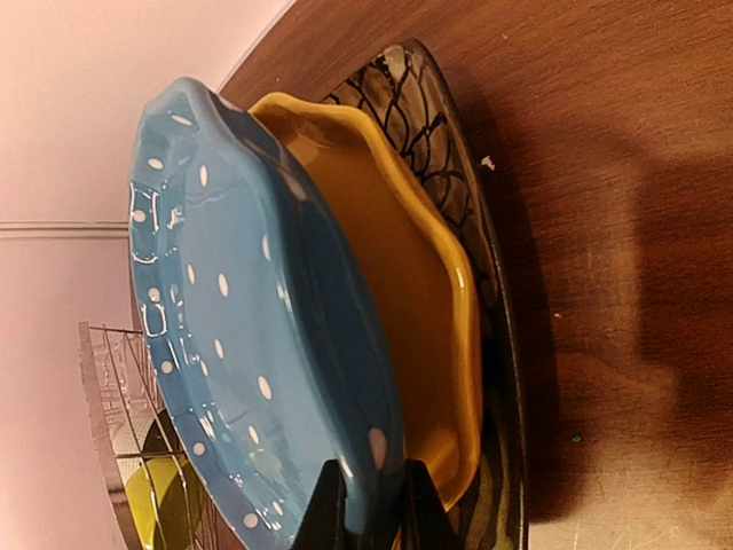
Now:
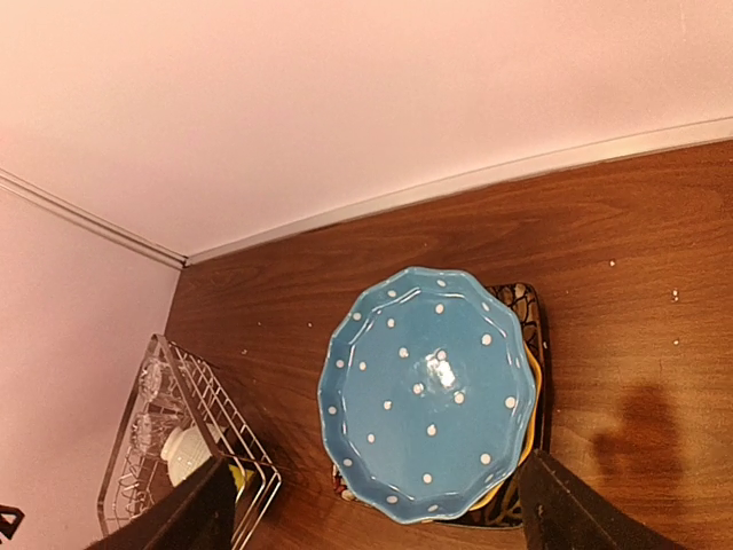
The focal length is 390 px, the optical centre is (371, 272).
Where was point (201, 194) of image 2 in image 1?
[76, 151]
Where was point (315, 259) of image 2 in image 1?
hidden
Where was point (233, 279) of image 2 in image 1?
hidden
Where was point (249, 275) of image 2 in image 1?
hidden
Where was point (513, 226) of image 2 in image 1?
out of view
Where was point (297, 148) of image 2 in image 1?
[104, 44]
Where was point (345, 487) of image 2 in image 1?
hidden
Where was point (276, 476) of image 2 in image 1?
hidden
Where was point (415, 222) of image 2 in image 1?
[265, 59]
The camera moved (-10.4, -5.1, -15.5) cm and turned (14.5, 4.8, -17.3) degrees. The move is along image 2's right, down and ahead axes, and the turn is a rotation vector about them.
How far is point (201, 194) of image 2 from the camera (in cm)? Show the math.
In image 1: (76, 151)
Lens distortion: too large to triangulate
Estimated depth: about 55.1 cm
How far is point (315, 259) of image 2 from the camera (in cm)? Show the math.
In image 1: hidden, so can't triangulate
Estimated depth: about 50.9 cm
